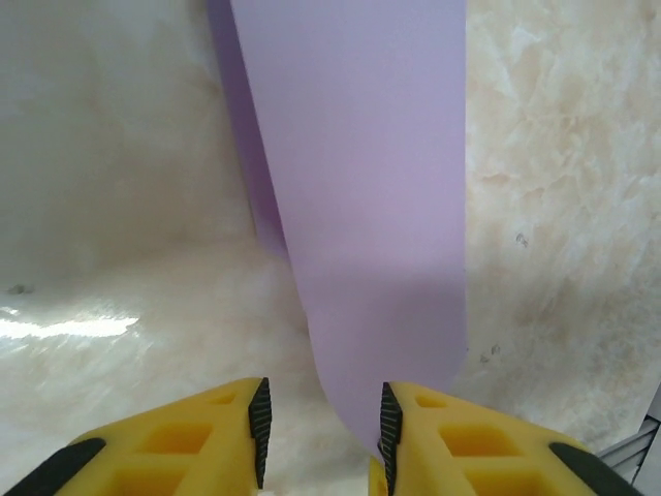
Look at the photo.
what sideways move puts the gripper in line with the sheet near <360, 186>?
Answer:
right by 13 millimeters
What's the approach-axis offset to the sheet near <360, 186> from the fingertips?
Answer:
81 millimeters
How big a vertical shift, in the gripper frame, aims the gripper at the sheet near <360, 186>?
Answer:
up by 26 millimeters
